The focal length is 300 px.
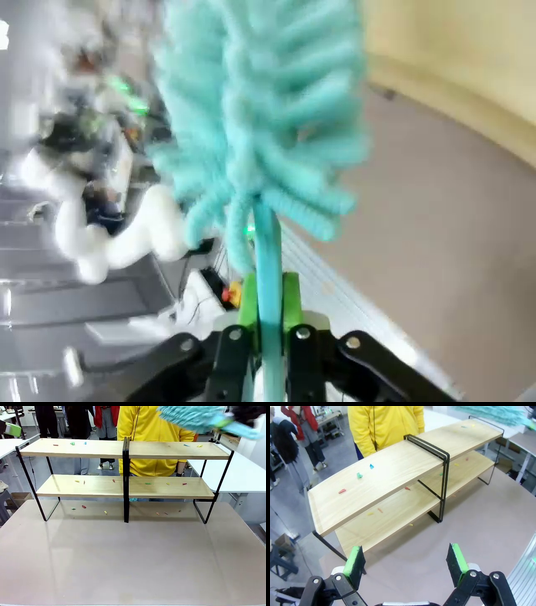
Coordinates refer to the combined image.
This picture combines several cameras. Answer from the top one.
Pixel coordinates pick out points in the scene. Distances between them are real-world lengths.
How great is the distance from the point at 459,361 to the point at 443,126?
0.451m

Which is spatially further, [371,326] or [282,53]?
[371,326]

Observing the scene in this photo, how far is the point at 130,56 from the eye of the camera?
2.191 m

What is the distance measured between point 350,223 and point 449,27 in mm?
452

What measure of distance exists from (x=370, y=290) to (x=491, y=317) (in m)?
0.270

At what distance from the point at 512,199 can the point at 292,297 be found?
490mm

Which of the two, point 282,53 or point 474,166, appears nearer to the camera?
point 282,53

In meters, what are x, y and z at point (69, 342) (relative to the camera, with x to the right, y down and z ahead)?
(-2.243, 1.534, 2.671)

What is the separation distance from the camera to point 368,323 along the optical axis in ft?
2.041

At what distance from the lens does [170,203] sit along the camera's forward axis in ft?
2.995

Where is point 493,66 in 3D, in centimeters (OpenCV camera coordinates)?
(28.8, -18.0, 28.2)

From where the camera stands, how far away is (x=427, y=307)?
515 millimetres

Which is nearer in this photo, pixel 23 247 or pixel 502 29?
pixel 502 29

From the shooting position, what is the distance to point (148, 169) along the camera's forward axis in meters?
2.614

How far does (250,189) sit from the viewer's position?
0.312 feet

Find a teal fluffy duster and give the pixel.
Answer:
(260, 110)

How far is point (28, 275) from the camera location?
3064 millimetres

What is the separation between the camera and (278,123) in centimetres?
9.1
